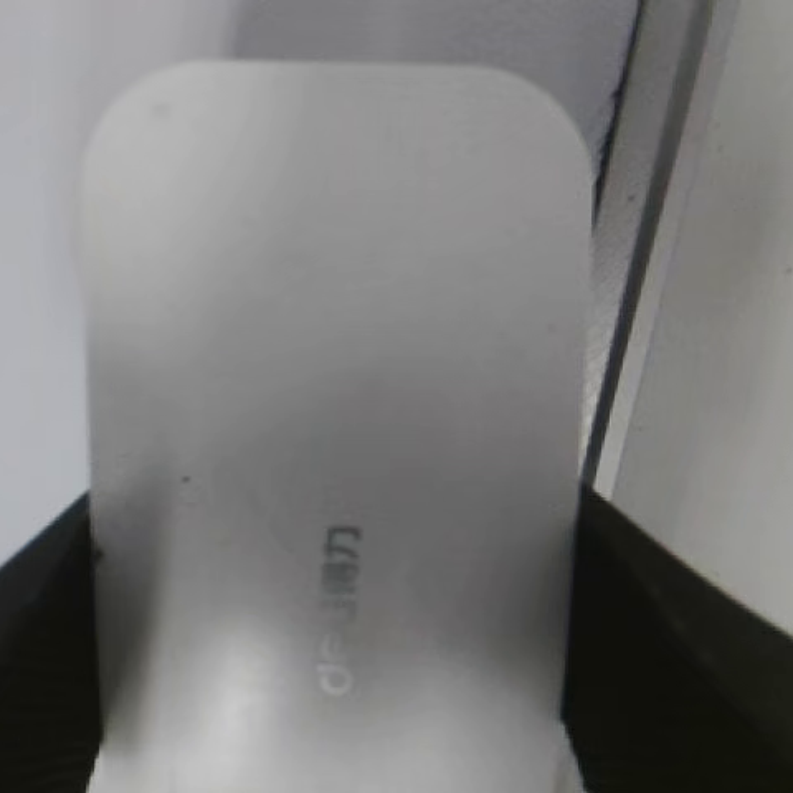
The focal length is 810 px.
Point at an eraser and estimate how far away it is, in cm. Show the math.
Pixel: (337, 331)
Edge pixels: (91, 427), (579, 427)
Span in pixels = 579 − 91 = 488 px
Physical span ≈ 6.2 cm
Depth = focal length × physical span ÷ span in pixels = 810 × 6.2 ÷ 488 = 10.3 cm
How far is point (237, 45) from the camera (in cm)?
16.3
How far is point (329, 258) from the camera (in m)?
0.099
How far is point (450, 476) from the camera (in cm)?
10.3
